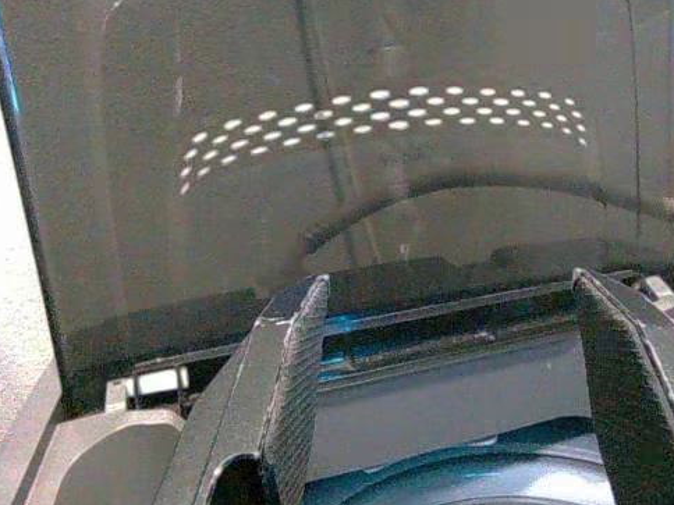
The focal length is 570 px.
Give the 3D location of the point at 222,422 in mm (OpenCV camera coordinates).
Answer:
(-15, 22, 75)

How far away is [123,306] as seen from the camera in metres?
0.333

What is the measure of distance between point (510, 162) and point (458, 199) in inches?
1.72

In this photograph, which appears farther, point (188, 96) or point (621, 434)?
point (188, 96)

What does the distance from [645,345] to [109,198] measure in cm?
29.4

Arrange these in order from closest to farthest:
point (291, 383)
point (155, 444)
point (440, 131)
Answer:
point (291, 383)
point (155, 444)
point (440, 131)

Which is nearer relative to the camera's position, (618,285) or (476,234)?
(618,285)

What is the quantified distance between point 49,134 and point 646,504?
31.0cm

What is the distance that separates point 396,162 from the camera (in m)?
0.356

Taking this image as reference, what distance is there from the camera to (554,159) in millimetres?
378

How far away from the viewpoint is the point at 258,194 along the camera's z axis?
1.116 ft

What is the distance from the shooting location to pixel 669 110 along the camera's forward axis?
0.380 metres

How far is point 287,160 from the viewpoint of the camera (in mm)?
339

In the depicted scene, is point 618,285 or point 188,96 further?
point 188,96

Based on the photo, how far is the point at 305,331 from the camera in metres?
0.093

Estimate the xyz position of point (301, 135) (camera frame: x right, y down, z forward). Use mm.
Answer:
(-21, -70, 337)

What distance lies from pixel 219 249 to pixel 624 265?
0.288 meters

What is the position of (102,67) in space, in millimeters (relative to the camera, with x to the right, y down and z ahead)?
(-123, -97, 299)

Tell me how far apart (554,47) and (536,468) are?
31.6 cm

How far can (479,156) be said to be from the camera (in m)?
0.367

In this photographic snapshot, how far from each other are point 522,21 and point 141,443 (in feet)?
1.080

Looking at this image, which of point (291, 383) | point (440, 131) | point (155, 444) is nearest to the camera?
point (291, 383)

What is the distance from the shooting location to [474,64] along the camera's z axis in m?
0.345
